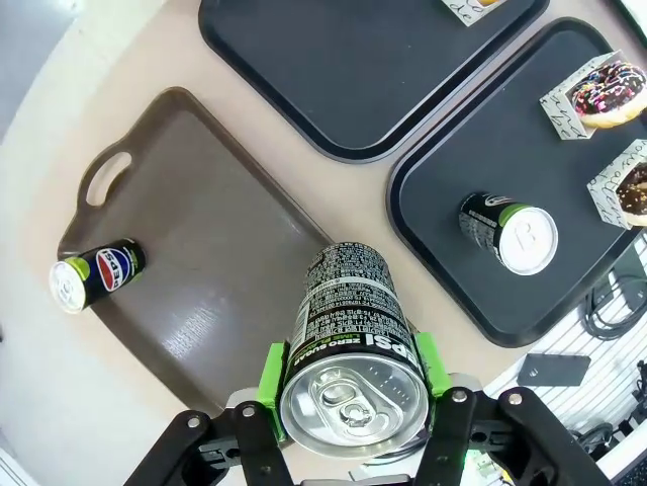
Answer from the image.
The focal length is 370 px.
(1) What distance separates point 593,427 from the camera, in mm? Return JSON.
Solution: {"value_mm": 584}
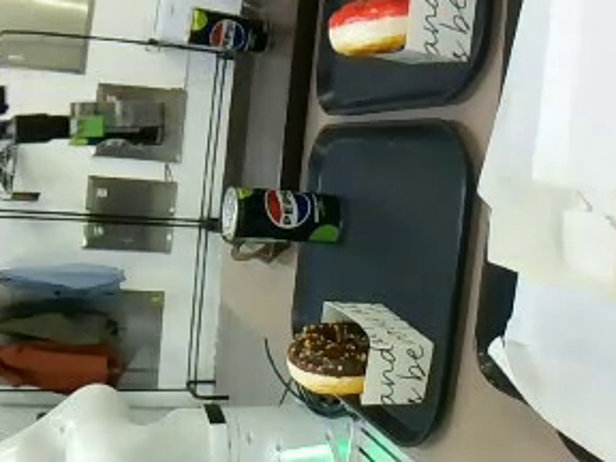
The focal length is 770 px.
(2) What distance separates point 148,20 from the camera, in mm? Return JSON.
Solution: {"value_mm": 4012}
